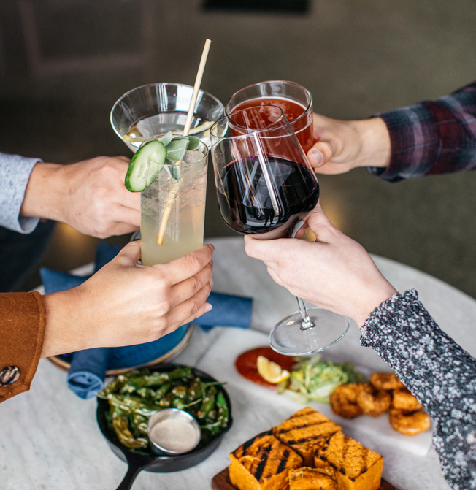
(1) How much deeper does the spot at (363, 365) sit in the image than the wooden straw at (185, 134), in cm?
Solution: approximately 20.9 cm
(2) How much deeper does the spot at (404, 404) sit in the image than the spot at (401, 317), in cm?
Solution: approximately 13.9 cm
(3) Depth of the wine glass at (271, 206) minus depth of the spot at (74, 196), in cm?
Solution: approximately -16.5 cm
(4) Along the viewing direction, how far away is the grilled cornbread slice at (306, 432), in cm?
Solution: approximately 74.4 cm
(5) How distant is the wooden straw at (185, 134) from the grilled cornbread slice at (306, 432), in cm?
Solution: approximately 32.3 cm
